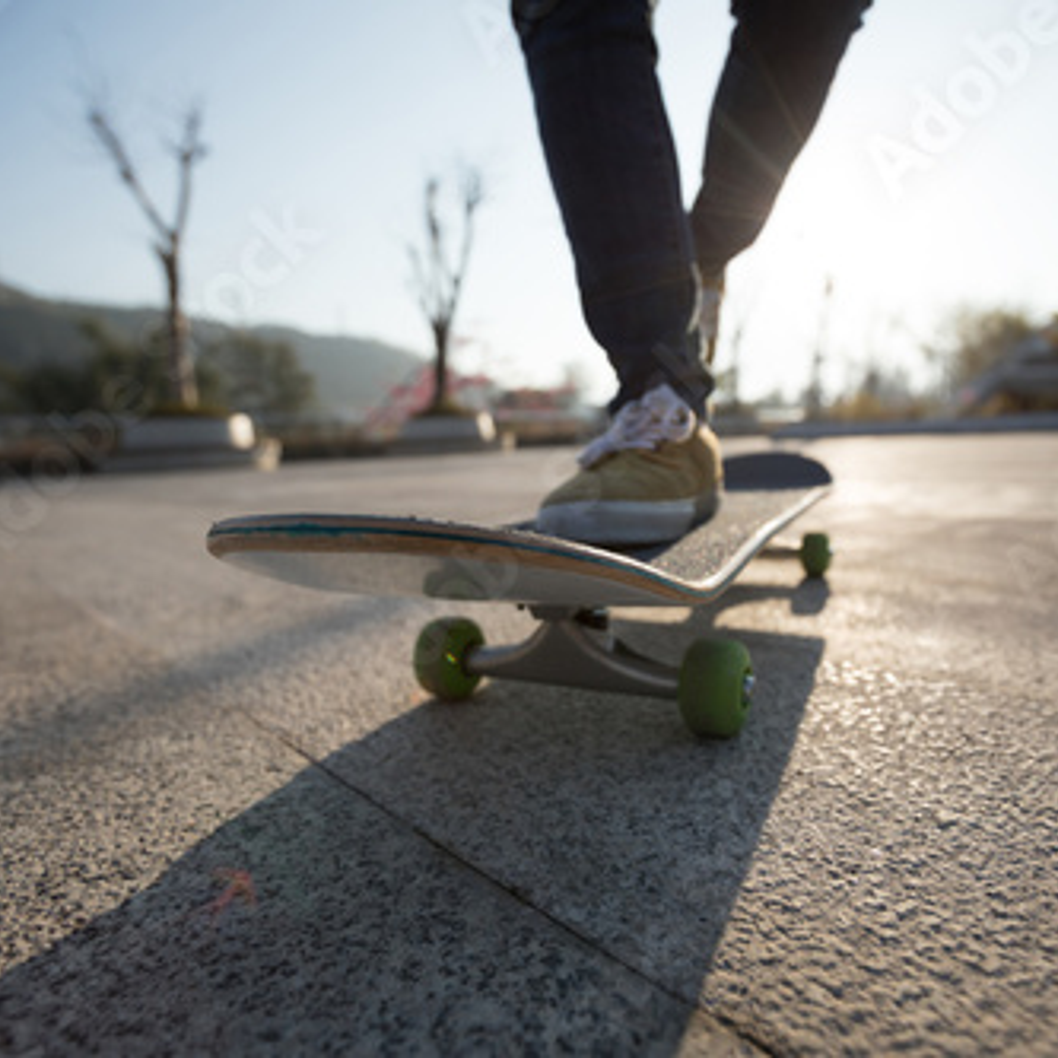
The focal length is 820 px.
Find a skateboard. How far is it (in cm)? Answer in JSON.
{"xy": [551, 586], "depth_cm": 44.1}
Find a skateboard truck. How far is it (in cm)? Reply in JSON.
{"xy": [592, 665], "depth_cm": 51.0}
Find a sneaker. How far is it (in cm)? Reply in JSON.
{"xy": [640, 478], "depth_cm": 60.6}
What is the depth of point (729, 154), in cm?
81.4
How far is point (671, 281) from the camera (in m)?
0.627
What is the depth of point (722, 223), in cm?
84.4
